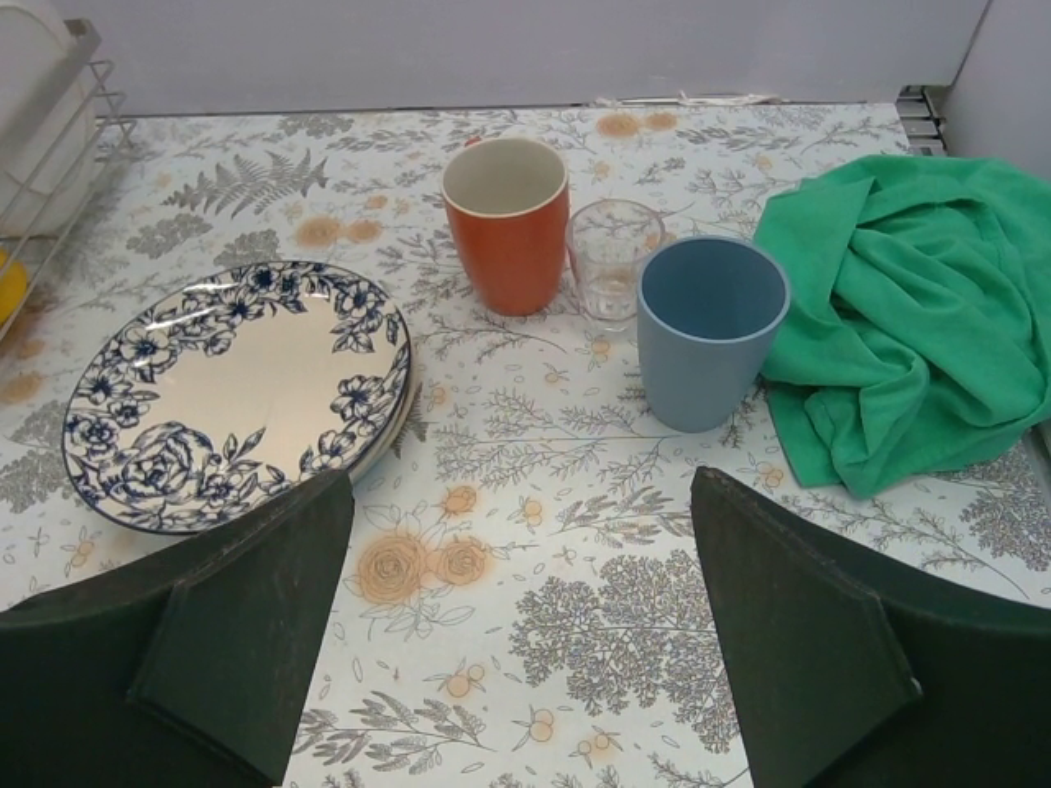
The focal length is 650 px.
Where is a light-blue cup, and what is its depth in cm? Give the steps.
Position in the image: (713, 294)
Endpoints: (713, 237), (713, 427)
Size in pixels = 427 − 237 = 190 px
True size ≈ 11.3 cm
Depth = focal length × true size / size in pixels = 650 × 11.3 / 190 = 38.7 cm
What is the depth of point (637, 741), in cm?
31.1
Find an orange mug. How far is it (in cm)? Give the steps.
Position in the image: (504, 187)
Endpoints: (504, 138), (504, 314)
Size in pixels = 314 − 138 = 176 px
True size ≈ 11.8 cm
Depth = focal length × true size / size in pixels = 650 × 11.8 / 176 = 43.6 cm
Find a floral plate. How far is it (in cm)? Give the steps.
Position in the image: (257, 381)
Endpoints: (67, 461), (403, 321)
Size in pixels = √((403 − 67)² + (461 − 321)²) = 364 px
True size ≈ 21.4 cm
Depth = focal length × true size / size in pixels = 650 × 21.4 / 364 = 38.2 cm
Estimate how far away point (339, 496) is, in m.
0.139
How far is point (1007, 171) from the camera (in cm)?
39.3
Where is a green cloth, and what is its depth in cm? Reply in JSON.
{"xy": [907, 368], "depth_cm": 33.7}
